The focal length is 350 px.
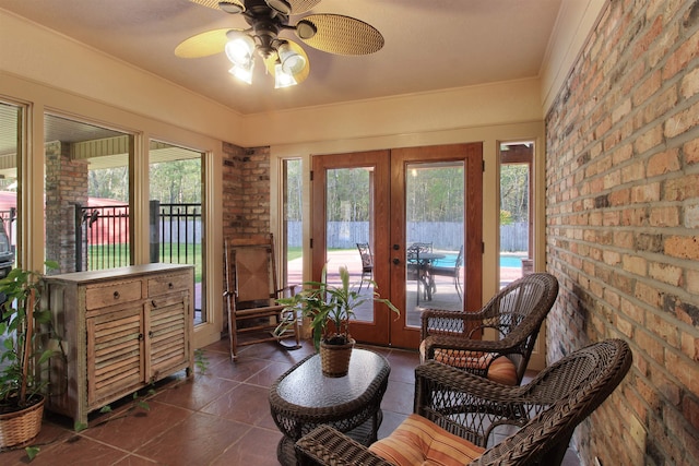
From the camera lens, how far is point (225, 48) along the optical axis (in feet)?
5.97

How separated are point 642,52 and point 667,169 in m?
0.43

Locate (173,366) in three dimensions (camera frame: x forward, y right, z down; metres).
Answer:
(2.75, -1.39, 1.05)

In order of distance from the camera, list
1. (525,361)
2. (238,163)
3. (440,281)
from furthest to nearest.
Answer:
(238,163)
(440,281)
(525,361)

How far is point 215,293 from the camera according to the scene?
381 cm

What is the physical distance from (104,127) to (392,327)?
3124 millimetres

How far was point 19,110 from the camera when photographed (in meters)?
2.27

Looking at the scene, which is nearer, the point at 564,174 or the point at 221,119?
the point at 564,174

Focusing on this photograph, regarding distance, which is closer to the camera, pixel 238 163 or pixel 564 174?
pixel 564 174

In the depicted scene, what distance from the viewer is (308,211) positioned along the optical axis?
3.89 metres

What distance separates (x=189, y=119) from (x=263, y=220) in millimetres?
1326

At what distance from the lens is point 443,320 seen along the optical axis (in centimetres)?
262

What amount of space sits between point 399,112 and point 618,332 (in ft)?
8.98

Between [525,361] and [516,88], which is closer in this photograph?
[525,361]

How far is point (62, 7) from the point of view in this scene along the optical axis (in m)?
2.06

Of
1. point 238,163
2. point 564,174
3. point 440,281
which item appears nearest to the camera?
point 564,174

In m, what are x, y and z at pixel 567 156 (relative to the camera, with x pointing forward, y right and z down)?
(2.16, 1.36, -0.48)

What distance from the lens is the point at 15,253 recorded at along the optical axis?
7.51 feet

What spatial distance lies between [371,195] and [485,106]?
1354mm

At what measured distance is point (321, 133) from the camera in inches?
149

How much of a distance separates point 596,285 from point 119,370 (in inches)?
113

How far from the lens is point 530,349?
6.30 ft

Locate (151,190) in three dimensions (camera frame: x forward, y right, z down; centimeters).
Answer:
(319, -182, -39)
